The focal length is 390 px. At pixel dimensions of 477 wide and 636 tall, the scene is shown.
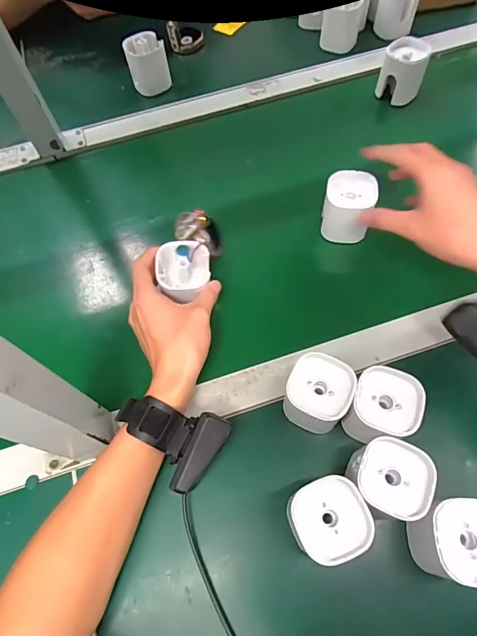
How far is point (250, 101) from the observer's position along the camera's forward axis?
2.006 feet

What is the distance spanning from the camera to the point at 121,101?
0.645 meters

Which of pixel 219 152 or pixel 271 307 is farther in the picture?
pixel 219 152

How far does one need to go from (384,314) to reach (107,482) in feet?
1.295

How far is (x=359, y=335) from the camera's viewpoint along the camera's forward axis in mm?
419

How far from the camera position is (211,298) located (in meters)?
0.394

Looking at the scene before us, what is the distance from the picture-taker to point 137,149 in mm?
613

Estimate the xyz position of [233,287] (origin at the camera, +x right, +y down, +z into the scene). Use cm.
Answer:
(-0.6, -3.9, 51.1)

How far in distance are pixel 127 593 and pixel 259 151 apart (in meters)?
0.593

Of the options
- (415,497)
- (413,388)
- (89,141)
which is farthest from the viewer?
(89,141)

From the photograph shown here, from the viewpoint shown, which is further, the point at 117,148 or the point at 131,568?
the point at 117,148

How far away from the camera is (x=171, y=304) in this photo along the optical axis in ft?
1.226

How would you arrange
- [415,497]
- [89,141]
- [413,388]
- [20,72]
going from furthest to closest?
1. [89,141]
2. [20,72]
3. [413,388]
4. [415,497]

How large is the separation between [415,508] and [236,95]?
1.992ft

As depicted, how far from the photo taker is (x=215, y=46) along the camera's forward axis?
710 millimetres

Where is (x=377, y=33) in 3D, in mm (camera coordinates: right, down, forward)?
(237, -484, 670)

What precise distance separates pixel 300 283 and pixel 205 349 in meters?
0.222

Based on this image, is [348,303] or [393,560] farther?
[348,303]

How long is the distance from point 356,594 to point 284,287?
0.343 meters

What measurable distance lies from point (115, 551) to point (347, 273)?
1.349ft

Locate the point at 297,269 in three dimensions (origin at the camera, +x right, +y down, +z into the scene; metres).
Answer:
(0.080, -0.066, 0.534)

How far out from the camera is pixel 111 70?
679 millimetres

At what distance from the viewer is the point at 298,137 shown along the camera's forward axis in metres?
0.631
